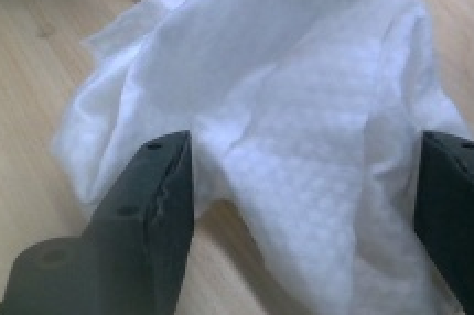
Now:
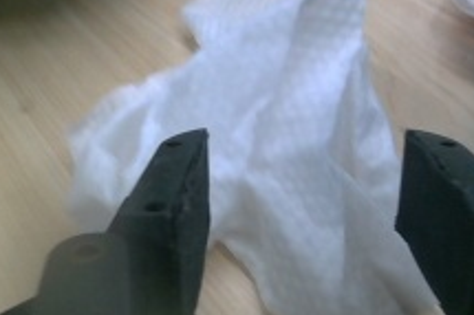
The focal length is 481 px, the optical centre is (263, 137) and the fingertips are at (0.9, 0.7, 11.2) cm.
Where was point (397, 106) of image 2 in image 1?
[472, 73]
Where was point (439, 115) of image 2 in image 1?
out of view
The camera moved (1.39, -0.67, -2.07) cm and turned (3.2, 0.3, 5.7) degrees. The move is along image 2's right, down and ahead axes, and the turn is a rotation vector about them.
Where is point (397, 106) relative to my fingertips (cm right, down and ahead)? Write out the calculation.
Match in image 1: (472, 73)
Lens distortion: small
With the camera's turn undone = (472, 73) rotated by (-3.2, -0.3, -5.7) degrees = (462, 80)
Shift in x = 462 - 397 = 65 px
Pixels from centre = 462 - 263 = 199 px
Depth = (focal length × move right - pixels from centre × move ahead) / shift = (481 × 1.39 - 199 × (-2.07)) / 65 = (668.59 - (-411.93)) / 65 = 1080.52 / 65 = 16.6 cm
Right of the camera = (x - centre x) × depth / focal length = (397 - 263) × 16.6 / 481 = 4.6 cm
Down from the camera = (y - centre y) × depth / focal length = (106 - 137) × 16.6 / 481 = -1.1 cm
Offset = (right, down, depth) - fingertips = (4.6, -1.1, 16.6) - (0.9, 0.7, 11.2) = (3.7, -1.8, 5.4) cm
Is that point where the fingertips would close? no
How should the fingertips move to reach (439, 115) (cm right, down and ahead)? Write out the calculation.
Match in image 1: out of view, so can't triangulate
Depth by eye ≈ 16.0 cm
Right of the camera = (x - centre x) × depth / focal length = (439 - 263) × 16.0 / 481 = 5.9 cm
Down from the camera = (y - centre y) × depth / focal length = (115 - 137) × 16.0 / 481 = -0.7 cm
Offset = (right, down, depth) - fingertips = (5.9, -0.7, 16.0) - (0.9, 0.7, 11.2) = (5.0, -1.4, 4.8) cm
Is that point where the fingertips would close? no
